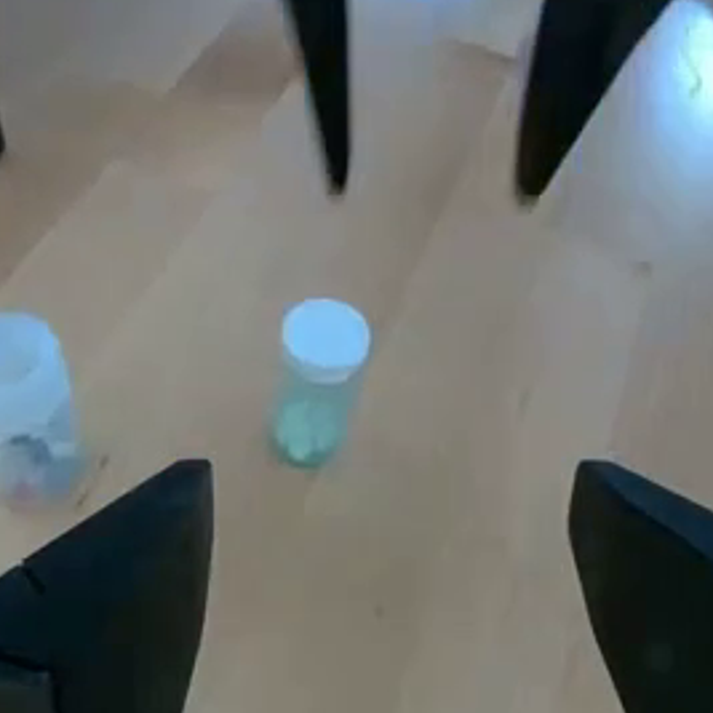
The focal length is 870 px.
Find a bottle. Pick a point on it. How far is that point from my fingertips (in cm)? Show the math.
Where the fingertips would meet: pixel (392, 514), depth ~ 11.0 cm
Bottle: pixel (324, 329), depth ~ 25.5 cm
Forward = object depth - fingertip depth = 25.5 - 11.0 = 14.5 cm
Right of the fingertips ~ -0.7 cm
Down from the fingertips ~ -2.9 cm
Distance = sqrt(forward**2 + right**2 + down**2) = sqrt(14.5**2 + (-0.7)**2 + (-2.9)**2) = 14.8 cm
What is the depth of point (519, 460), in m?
0.310
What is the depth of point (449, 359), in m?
0.334
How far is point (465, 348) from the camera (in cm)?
33.8
